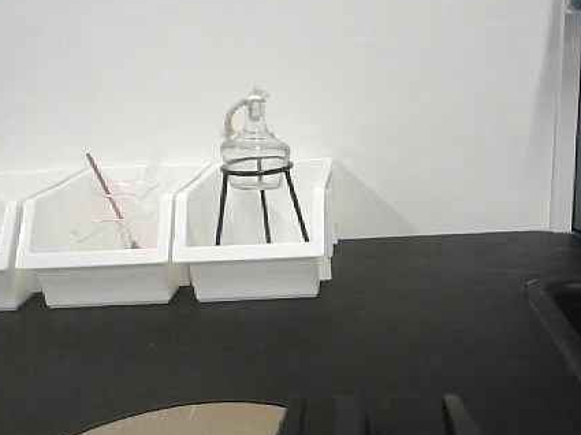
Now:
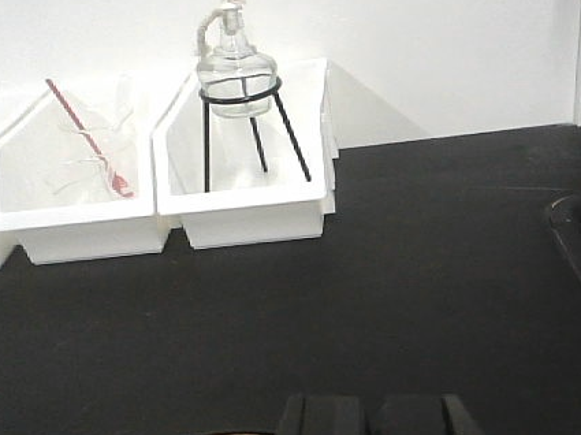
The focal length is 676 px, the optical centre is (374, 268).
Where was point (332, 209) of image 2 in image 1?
[328, 276]
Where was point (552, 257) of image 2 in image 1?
[526, 318]
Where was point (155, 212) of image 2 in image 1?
[168, 260]
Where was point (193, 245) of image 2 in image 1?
[198, 298]
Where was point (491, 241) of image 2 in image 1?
[471, 305]
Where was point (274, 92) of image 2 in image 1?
[285, 170]
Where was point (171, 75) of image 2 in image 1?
[196, 164]
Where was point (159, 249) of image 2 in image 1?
[166, 300]
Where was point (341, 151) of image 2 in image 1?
[340, 240]
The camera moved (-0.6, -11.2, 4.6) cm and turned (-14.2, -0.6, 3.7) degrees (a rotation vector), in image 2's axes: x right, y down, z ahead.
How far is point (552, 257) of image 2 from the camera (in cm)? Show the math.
Match in image 1: (526, 318)
Lens distortion: small
Corrected for the turn = (526, 318) rotated by (14.2, 0.6, -3.7) degrees = (533, 139)
Shift in y = 139 - 257 = -118 px
Pixels from centre = 139 - 268 = -129 px
Depth = (focal length * move down - pixels from centre * move ahead) / shift = (676 * (-11.2) - (-129) * 4.6) / (-118) = (-7571.2 - (-593.4)) / (-118) = -6977.8 / (-118) = 59.1 cm
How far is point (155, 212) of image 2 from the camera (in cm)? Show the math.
Match in image 1: (168, 260)
Lens distortion: small
Corrected for the turn = (168, 260) rotated by (14.2, 0.6, -3.7) degrees = (164, 103)
Shift in y = 103 - 212 = -109 px
Pixels from centre = 103 - 268 = -165 px
Depth = (focal length * move down - pixels from centre * move ahead) / shift = (676 * (-11.2) - (-165) * 4.6) / (-109) = (-7571.2 - (-759)) / (-109) = -6812.2 / (-109) = 62.5 cm
